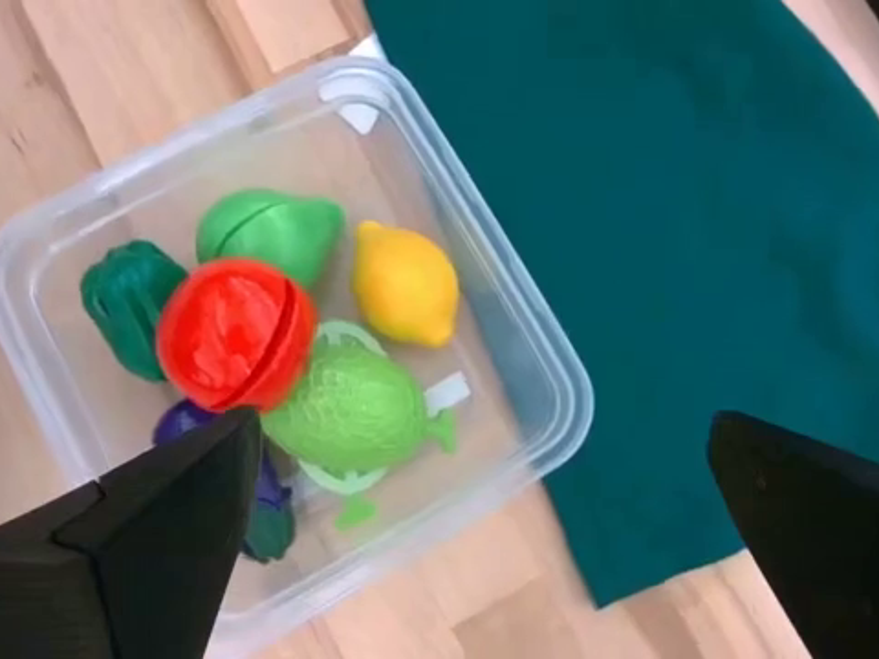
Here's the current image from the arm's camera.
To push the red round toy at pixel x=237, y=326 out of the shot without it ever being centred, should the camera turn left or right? right
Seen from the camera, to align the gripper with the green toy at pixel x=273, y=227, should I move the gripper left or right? left
